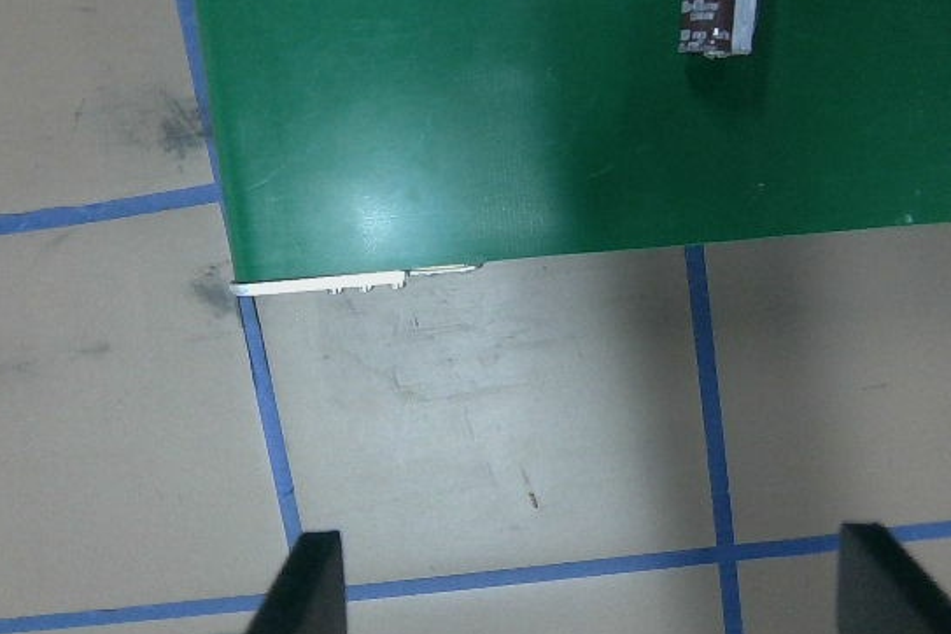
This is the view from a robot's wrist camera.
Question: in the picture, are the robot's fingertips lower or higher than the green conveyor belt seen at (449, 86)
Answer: lower

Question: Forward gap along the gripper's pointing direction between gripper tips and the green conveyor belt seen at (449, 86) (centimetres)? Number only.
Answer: 20.3

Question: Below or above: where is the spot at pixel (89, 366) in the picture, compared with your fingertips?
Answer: above

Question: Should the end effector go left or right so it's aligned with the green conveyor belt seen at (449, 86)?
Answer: left

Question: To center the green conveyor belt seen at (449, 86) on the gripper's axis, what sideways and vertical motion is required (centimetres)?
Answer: left by 4.4; up by 11.0

